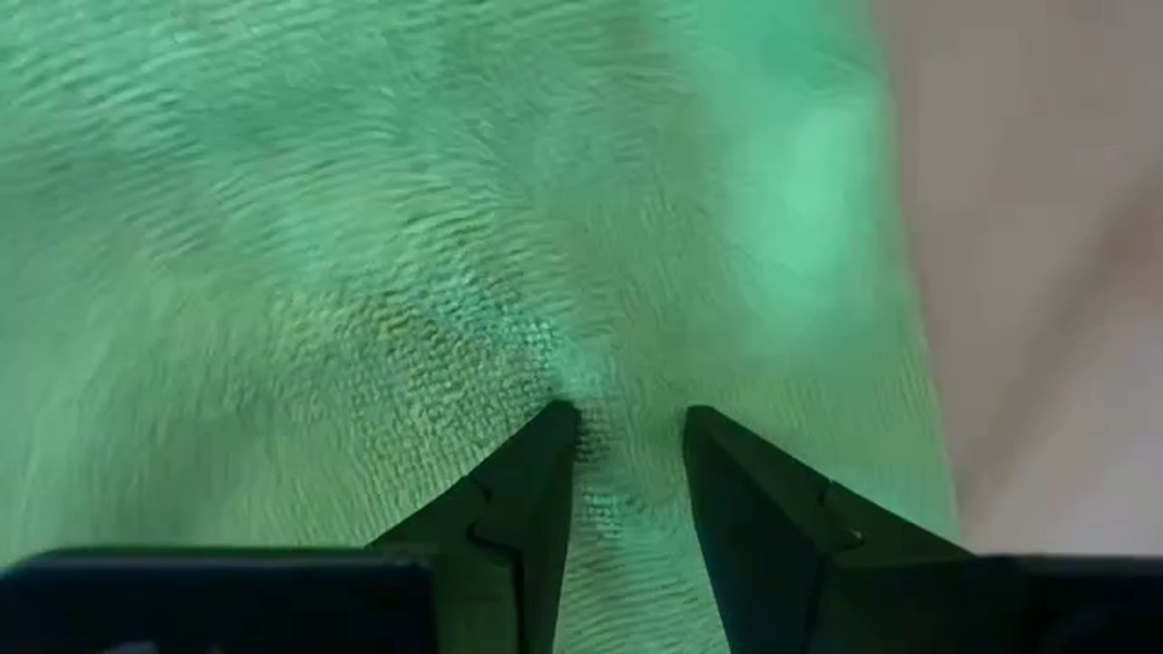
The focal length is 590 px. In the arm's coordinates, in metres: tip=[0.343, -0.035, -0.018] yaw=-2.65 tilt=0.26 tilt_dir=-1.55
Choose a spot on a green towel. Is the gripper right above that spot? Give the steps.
Green towel: pixel (389, 218)
Going straight down, the gripper lands at: (640, 434)
Gap right in the picture ≈ -0.044 m
Gap up in the picture ≈ 0.039 m
Picture right, in the arm's axes = (cos(yaw), sin(yaw)) = (cos(-2.65), sin(-2.65)) = (-0.882, -0.472)
Picture up, in the arm's axes = (-sin(yaw), cos(yaw)) = (0.472, -0.882)
Move = gap right × picture right + gap up × picture up = -0.044 × (-0.882, -0.472) + 0.039 × (0.472, -0.882) = (0.057, -0.014) m
New position = tip + move = (0.343, -0.035) + (0.057, -0.014) = (0.400, -0.049) m
Distance to move = √(0.057² + (-0.014)²) = 0.059 m
Lined up (within 0.02 m)? 0.059 ≥ 0.02, so no
